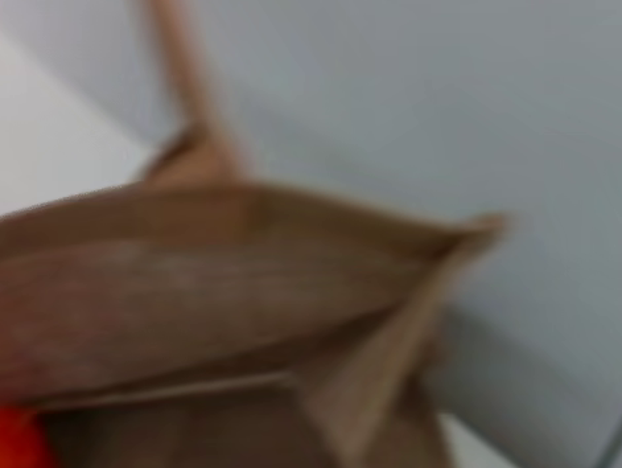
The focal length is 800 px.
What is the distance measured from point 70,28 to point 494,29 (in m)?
0.41

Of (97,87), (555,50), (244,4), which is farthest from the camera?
(97,87)

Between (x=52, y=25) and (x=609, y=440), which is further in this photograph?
(x=52, y=25)

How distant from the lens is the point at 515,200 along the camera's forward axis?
1.326ft

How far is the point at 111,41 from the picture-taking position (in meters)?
0.61

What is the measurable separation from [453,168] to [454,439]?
15.4 cm

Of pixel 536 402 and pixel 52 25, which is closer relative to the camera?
pixel 536 402

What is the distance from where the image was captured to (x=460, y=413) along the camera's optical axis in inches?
19.93

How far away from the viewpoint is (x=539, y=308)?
0.43 metres

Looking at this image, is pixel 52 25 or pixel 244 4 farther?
pixel 52 25

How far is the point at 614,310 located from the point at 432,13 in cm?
16.8

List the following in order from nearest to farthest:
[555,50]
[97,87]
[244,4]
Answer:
[555,50] < [244,4] < [97,87]

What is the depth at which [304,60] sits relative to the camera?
0.47 metres

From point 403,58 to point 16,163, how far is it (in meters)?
0.34

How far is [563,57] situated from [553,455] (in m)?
0.24

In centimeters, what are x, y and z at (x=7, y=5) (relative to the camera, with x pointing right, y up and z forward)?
(-26.9, 20.2, 70.9)

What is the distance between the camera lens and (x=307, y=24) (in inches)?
17.72

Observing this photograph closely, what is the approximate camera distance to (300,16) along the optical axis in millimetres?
451

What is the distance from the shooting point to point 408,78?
41.5 centimetres

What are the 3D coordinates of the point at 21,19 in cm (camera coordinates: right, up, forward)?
(-25.3, 18.8, 70.1)

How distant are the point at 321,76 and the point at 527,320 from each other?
0.586 ft

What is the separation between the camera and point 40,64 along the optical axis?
2.315ft

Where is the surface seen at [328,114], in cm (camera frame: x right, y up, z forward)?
(1.0, 7.1, 47.3)
